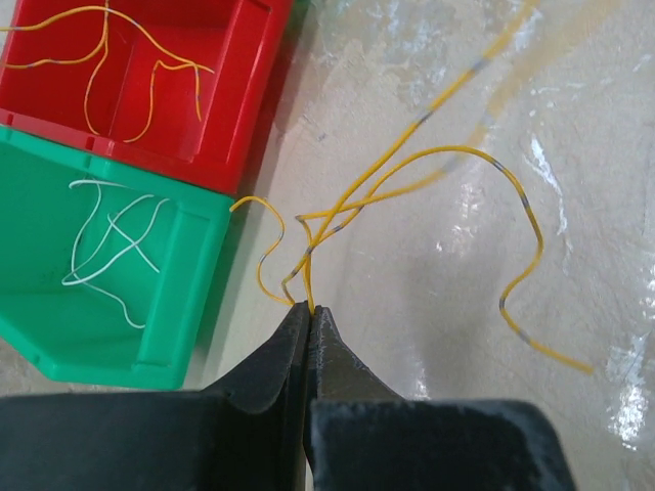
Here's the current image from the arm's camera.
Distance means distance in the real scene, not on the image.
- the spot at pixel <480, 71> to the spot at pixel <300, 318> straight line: 15.7 centimeters
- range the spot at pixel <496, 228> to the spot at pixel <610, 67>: 8.4 centimeters
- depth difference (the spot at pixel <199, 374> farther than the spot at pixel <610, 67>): 9.2 centimeters
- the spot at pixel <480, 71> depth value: 19.8 centimeters
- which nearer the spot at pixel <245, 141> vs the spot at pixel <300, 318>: the spot at pixel <300, 318>
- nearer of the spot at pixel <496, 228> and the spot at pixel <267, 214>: the spot at pixel <496, 228>
